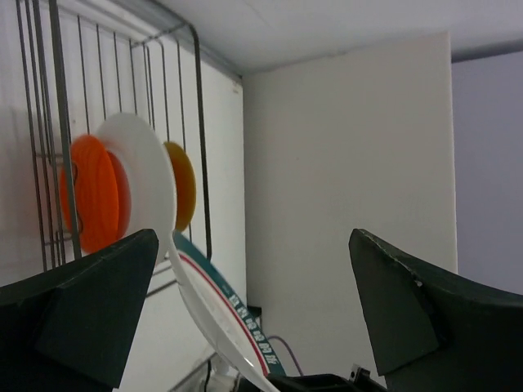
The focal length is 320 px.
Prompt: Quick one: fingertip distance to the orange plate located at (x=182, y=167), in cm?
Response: 34.1cm

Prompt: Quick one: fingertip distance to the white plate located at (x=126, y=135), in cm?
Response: 27.1cm

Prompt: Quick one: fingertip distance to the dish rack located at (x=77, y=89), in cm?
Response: 42.7cm

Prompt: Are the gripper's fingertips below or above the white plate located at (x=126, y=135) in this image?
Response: below

